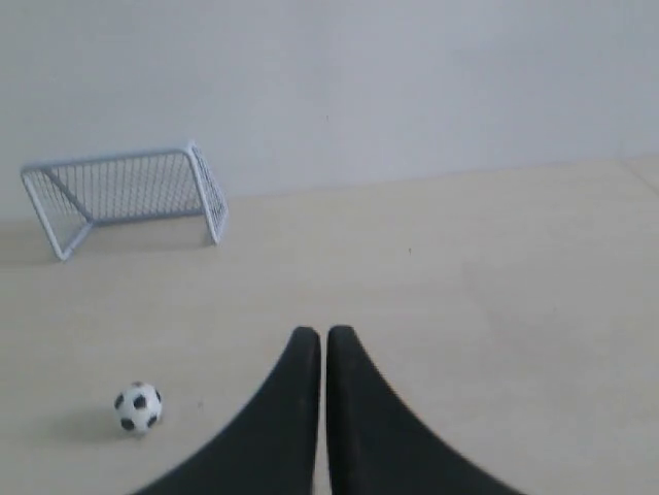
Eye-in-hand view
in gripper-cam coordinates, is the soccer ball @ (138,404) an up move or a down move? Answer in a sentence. To line up on the soccer ball @ (138,404), the camera view shows the gripper should go down.
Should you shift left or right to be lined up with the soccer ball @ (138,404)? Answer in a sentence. Measured against the claw, the soccer ball @ (138,404) lies left.
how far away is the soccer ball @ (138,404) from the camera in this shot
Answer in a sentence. The distance from the camera to the soccer ball @ (138,404) is 38.4 cm.
